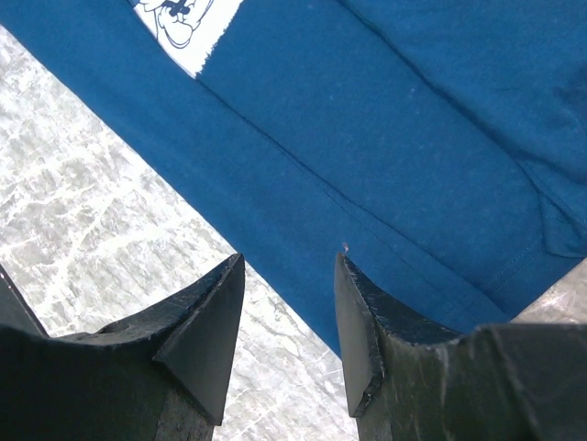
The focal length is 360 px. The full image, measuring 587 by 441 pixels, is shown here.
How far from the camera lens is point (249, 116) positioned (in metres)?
0.252

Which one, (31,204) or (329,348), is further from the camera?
(31,204)

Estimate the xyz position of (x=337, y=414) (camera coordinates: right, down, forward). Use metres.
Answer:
(0.026, 0.140, 0.256)

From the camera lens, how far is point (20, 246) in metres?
0.324

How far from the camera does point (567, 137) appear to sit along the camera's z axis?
0.189m

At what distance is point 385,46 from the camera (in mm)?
222

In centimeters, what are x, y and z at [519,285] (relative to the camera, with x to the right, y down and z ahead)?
(13.1, 4.0, 21.5)

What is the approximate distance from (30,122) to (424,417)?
376 millimetres

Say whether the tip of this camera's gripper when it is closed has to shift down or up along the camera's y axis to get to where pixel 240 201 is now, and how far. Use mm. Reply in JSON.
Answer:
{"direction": "up", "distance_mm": 31}

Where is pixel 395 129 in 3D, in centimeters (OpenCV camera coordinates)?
(5.9, -5.6, 22.5)

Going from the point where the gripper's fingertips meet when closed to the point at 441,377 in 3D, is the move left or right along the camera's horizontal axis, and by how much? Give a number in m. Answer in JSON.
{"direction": "right", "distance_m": 0.022}

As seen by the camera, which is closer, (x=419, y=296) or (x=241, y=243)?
(x=419, y=296)

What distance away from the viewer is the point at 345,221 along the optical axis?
239 millimetres

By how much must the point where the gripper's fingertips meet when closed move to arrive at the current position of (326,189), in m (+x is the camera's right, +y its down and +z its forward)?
(0.023, -0.038, 0.091)

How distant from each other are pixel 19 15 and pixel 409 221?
0.349 meters

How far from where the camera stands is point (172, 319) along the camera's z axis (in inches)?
3.23

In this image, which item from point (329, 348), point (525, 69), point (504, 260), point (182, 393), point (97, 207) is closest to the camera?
point (182, 393)

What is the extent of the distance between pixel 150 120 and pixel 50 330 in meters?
0.215

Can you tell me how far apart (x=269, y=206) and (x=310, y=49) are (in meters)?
0.107

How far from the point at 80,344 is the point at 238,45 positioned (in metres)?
0.247

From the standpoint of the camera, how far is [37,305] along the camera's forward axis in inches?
12.80

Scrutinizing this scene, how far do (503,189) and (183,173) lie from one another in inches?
8.48

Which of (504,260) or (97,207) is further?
(97,207)

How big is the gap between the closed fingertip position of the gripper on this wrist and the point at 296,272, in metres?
0.104

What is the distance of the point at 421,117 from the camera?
220mm

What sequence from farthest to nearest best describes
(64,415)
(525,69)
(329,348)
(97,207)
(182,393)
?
(97,207)
(329,348)
(525,69)
(182,393)
(64,415)

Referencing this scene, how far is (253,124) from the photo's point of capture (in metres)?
0.252
